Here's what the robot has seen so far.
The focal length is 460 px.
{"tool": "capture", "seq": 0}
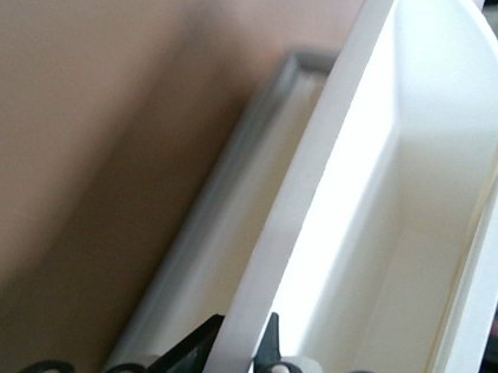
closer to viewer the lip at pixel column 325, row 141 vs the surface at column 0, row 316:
The lip at pixel column 325, row 141.
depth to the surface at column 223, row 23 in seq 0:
22.7 centimetres.
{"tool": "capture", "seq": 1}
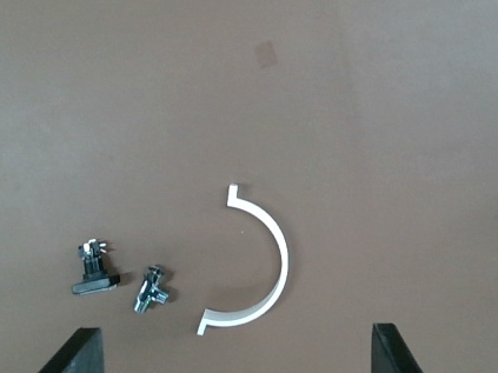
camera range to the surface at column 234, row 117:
56.9 centimetres.
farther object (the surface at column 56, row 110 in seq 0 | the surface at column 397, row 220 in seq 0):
The surface at column 397, row 220 in seq 0.
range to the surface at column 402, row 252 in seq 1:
57.2 centimetres.
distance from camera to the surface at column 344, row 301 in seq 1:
58.5 centimetres.
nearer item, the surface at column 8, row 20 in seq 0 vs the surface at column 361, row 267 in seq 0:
The surface at column 8, row 20 in seq 0.
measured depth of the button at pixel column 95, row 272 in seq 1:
59.1 centimetres.
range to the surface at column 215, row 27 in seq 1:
55.9 centimetres.
